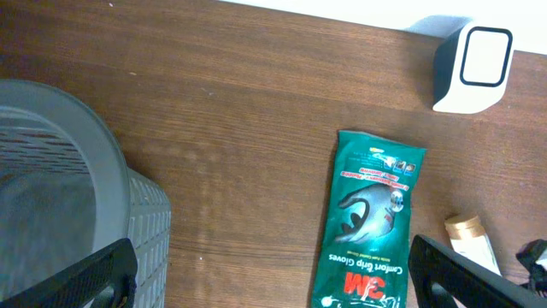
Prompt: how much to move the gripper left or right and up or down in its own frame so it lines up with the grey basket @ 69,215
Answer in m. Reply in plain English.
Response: In the gripper's own frame, pointing the fingers straight at the grey basket @ 69,215 calls for a shift of 0.29 m left and 0.18 m down.

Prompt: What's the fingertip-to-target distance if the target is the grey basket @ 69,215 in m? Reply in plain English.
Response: The separation between the fingertips and the grey basket @ 69,215 measures 0.42 m.

